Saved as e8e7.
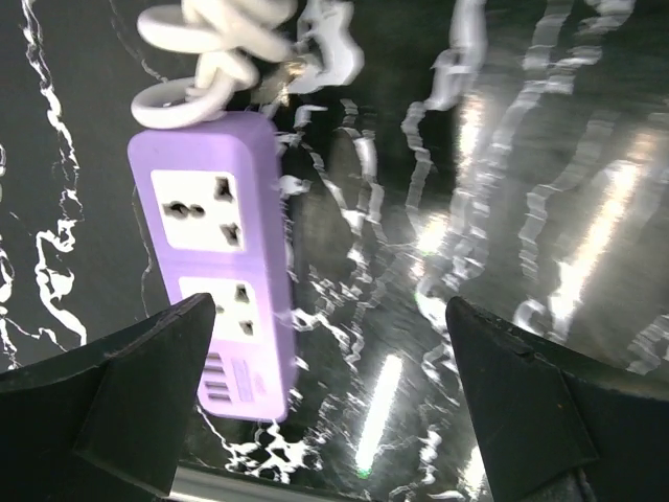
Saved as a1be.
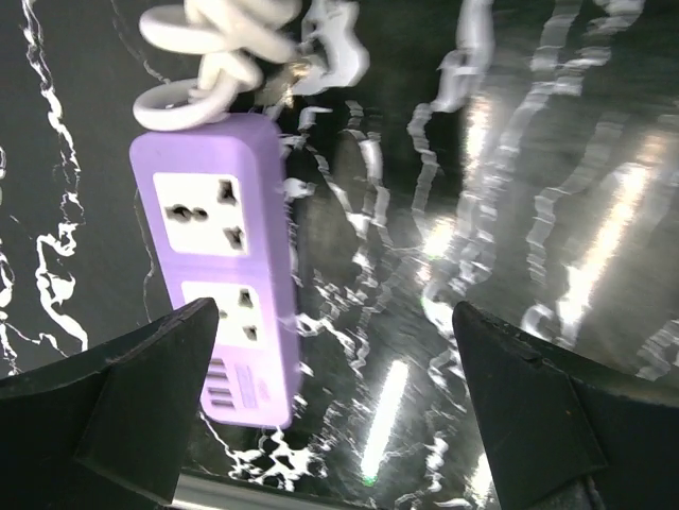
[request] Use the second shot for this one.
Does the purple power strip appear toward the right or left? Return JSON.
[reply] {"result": "left"}
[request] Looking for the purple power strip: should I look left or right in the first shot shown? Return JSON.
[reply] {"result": "left"}
